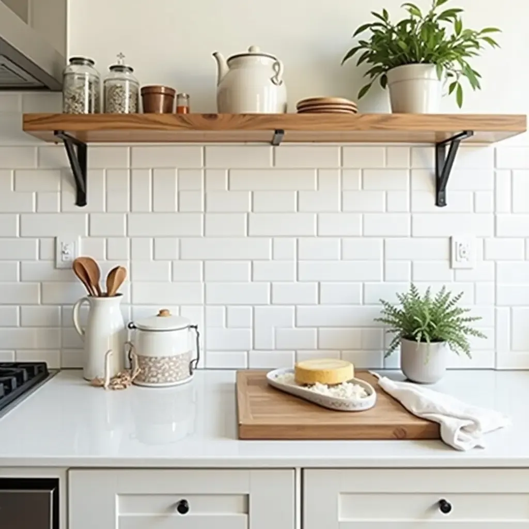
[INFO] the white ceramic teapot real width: 0.2 m.
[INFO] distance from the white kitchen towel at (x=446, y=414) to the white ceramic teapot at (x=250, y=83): 1.0 m.
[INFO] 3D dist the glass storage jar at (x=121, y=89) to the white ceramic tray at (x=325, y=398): 1.0 m.
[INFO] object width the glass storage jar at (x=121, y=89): 0.1 m.
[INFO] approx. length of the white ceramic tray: 0.3 m.
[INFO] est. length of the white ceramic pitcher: 0.2 m.
